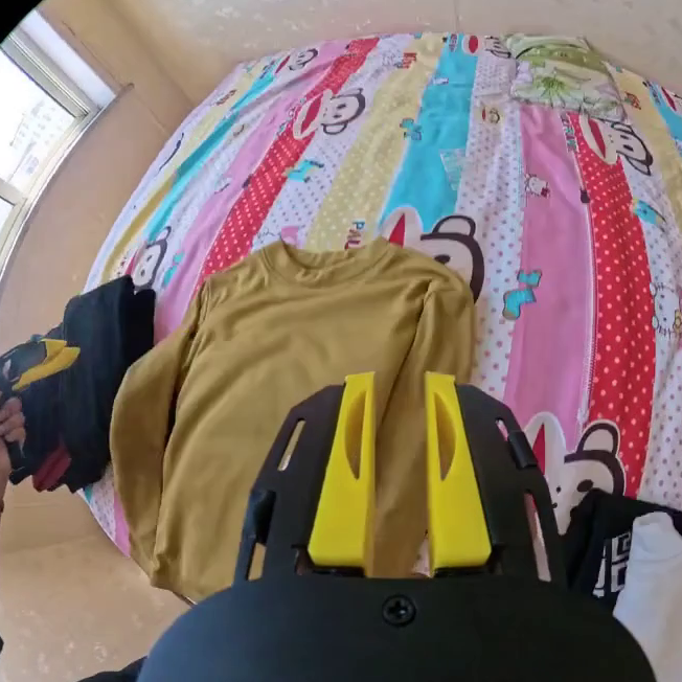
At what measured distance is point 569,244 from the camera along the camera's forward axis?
322 mm

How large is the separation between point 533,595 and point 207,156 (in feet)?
3.073

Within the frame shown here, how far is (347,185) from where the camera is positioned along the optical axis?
0.469 m

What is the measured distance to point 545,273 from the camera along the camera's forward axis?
0.323 m

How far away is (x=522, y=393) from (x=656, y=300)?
0.255m

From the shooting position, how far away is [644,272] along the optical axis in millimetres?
266

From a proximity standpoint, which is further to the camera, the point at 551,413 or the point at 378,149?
the point at 378,149

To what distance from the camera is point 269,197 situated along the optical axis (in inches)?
20.66

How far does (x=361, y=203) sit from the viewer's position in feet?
1.465

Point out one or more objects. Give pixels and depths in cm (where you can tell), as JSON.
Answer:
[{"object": "yellow long sleeve", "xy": [304, 374]}, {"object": "striped cartoon bedsheet", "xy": [566, 291], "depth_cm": 30.6}]

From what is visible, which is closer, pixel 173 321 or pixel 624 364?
pixel 624 364

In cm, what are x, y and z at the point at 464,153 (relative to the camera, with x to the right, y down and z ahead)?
(19.6, -33.6, 43.1)

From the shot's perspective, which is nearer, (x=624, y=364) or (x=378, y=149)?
(x=624, y=364)

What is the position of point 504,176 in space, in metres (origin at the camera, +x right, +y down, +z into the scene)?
(0.250, -0.280, 0.395)

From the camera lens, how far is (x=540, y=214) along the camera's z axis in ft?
1.153

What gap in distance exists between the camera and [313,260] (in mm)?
431

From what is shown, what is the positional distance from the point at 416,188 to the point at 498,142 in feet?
0.669

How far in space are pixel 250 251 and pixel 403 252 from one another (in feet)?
0.856
